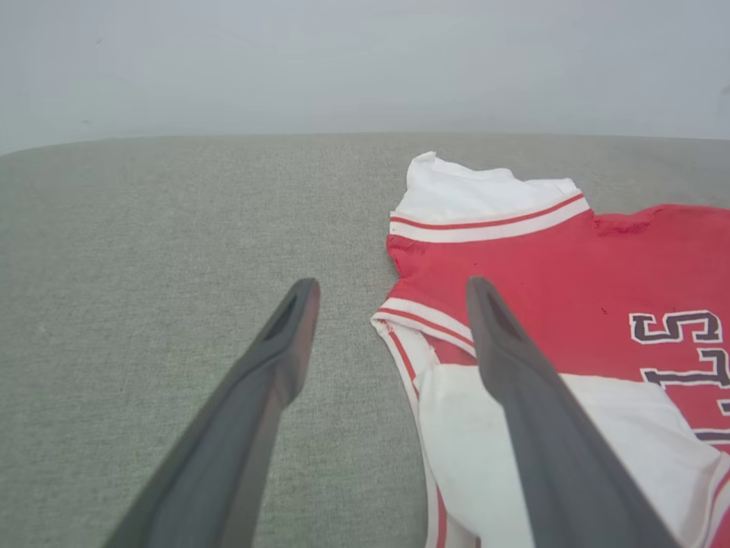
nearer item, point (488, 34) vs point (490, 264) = point (490, 264)
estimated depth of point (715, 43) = 53.9 centimetres
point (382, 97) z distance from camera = 57.9 centimetres
